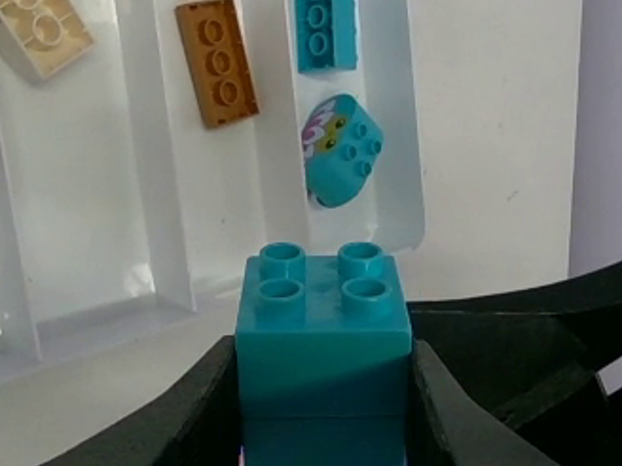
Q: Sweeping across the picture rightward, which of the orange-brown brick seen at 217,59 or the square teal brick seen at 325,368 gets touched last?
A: The square teal brick
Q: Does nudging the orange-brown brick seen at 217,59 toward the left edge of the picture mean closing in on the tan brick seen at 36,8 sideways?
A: Yes
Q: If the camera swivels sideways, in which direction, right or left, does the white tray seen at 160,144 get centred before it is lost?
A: Left
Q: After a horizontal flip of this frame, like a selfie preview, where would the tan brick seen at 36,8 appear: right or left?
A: Right
